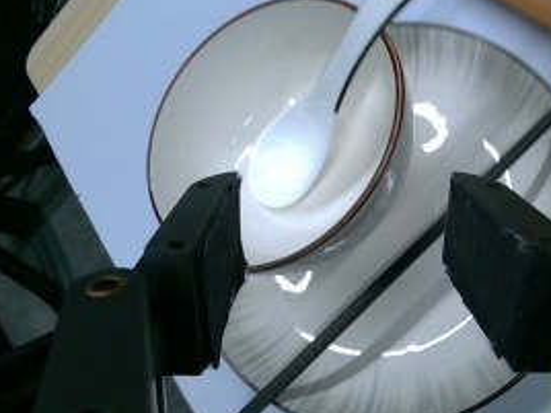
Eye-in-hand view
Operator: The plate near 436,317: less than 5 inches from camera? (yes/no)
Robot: no
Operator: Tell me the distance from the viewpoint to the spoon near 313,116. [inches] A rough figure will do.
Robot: 8 inches
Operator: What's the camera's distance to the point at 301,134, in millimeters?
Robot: 210 millimeters
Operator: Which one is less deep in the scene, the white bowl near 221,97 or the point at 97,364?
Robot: the point at 97,364
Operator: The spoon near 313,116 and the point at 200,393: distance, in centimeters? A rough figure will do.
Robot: 16 centimeters
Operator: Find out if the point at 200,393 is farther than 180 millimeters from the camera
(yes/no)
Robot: yes
